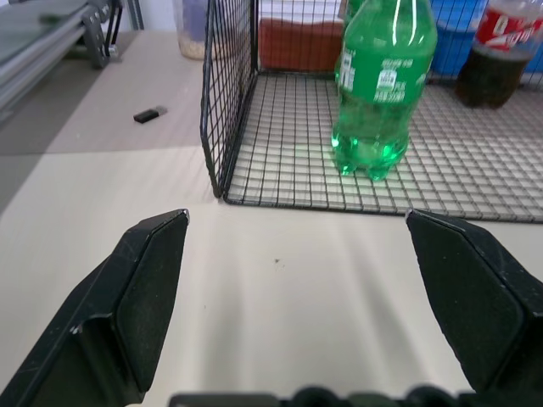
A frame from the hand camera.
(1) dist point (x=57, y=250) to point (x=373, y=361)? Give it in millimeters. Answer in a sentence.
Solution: The 3D distance between point (x=57, y=250) and point (x=373, y=361) comes to 203 mm.
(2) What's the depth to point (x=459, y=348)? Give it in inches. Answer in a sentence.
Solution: Point (x=459, y=348) lies at roughly 3.0 in from the camera.
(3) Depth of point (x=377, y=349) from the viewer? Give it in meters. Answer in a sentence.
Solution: The range from the camera to point (x=377, y=349) is 0.169 m.
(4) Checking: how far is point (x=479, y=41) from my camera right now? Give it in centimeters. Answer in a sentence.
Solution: The estimated depth of point (x=479, y=41) from the camera is 34.5 cm.
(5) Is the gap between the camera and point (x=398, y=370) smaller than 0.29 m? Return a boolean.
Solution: true
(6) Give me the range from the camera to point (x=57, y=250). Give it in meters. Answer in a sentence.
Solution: The z-distance from the camera to point (x=57, y=250) is 0.216 m.
